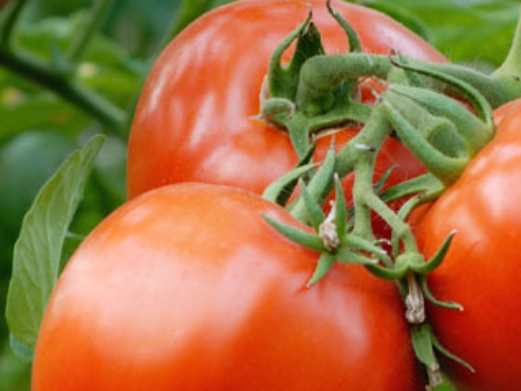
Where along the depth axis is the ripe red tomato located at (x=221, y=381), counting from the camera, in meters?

0.416

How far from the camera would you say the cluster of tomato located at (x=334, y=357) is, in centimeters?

42.1

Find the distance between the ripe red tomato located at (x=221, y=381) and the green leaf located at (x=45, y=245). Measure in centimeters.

7.8

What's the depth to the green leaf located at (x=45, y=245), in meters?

0.476

